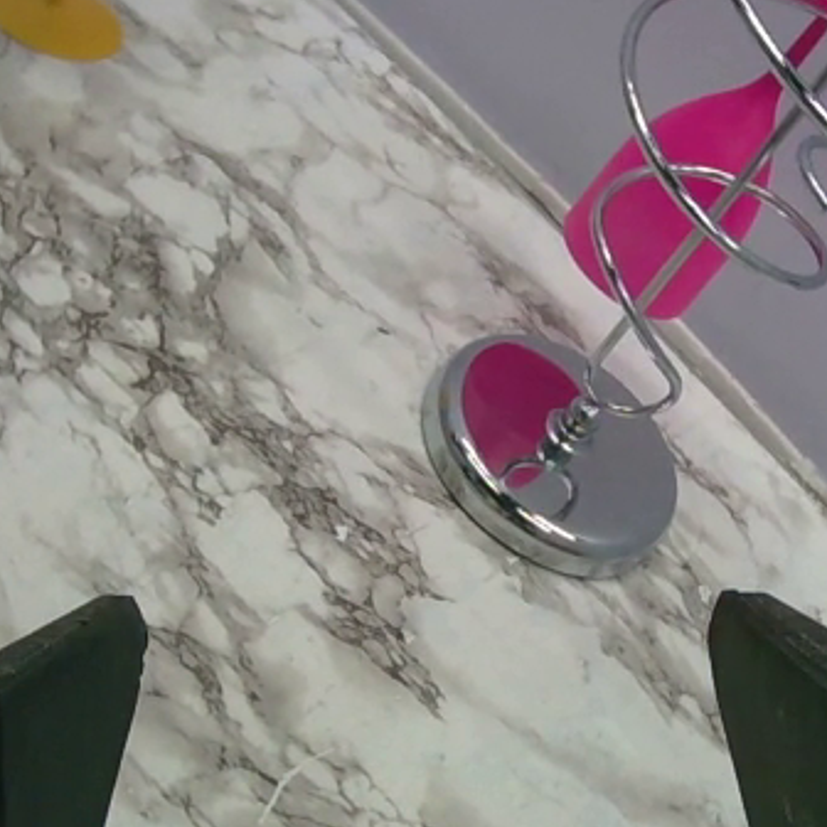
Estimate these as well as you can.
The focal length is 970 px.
Input: How far does the arm still need to advance before the fingertips are even with the rack @ x=582, y=505? Answer in a sentence.
Output: The approach depth from the fingertips to the rack @ x=582, y=505 is about 8.7 in.
Input: Determine the left-right offset of the rack @ x=582, y=505 from the fingertips. Answer in a sentence.
Output: The sideways correction needed to align the end effector with the rack @ x=582, y=505 is 2.6 in to the right.
